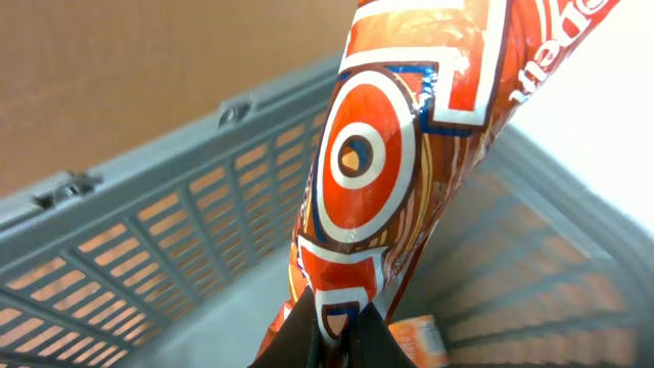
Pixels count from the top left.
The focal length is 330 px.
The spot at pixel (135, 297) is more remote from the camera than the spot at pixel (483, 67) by 202 mm.
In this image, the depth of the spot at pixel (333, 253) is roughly 76 mm.
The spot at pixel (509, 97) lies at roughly 73 mm from the camera.
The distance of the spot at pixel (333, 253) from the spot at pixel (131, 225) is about 188 mm.
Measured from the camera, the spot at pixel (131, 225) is 213 mm away.
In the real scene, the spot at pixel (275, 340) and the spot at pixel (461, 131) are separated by 58 mm, point to point.
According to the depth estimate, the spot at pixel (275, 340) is 62 mm from the camera.
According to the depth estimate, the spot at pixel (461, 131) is 73 mm from the camera.
